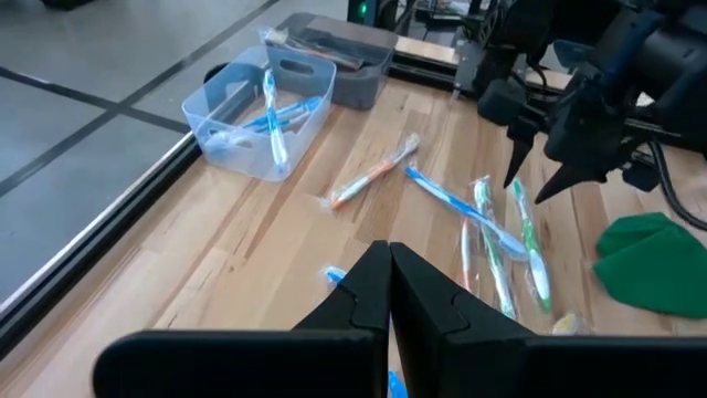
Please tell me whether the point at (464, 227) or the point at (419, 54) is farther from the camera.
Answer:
the point at (419, 54)
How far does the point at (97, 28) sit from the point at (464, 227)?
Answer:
approx. 3179 millimeters
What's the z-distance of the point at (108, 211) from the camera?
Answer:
approx. 394 millimeters
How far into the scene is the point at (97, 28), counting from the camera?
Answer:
approx. 2553 millimeters
